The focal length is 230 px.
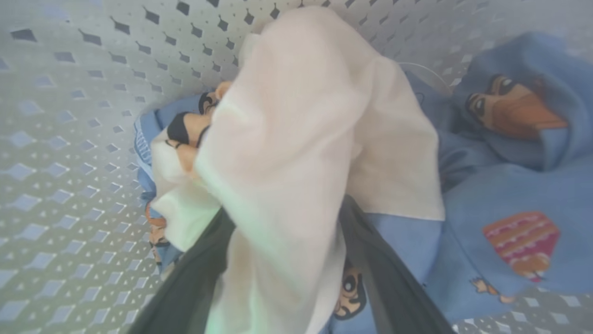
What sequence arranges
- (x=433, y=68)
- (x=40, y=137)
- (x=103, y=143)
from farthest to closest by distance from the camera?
(x=433, y=68)
(x=103, y=143)
(x=40, y=137)

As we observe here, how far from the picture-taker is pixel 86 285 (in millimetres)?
123

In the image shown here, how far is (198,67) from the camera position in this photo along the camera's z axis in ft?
0.493

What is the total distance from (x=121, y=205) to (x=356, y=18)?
0.195 meters

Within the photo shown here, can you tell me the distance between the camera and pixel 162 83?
0.150 meters

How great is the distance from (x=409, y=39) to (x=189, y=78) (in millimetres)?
160

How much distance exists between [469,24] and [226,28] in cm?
15.1

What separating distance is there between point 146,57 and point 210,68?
39 millimetres

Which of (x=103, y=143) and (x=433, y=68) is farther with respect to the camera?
(x=433, y=68)

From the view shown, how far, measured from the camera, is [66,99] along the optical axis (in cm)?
11.1

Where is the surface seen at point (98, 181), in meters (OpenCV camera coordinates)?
(-0.118, 0.001, 0.133)

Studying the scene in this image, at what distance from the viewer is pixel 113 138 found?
0.141 meters

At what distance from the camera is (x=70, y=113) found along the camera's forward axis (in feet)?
0.376

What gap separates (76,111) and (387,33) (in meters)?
0.199

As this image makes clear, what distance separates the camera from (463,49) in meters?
0.151

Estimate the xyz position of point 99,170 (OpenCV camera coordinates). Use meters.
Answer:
(-0.118, -0.005, 0.134)

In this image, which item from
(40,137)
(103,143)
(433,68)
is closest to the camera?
(40,137)

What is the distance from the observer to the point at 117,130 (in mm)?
144

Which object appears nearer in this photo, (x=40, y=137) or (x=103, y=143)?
(x=40, y=137)

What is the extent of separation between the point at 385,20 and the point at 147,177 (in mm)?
197

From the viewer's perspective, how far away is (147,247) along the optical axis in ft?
0.538

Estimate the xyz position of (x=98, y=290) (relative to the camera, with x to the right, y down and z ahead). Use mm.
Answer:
(-114, 64, 128)

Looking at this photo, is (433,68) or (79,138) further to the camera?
(433,68)
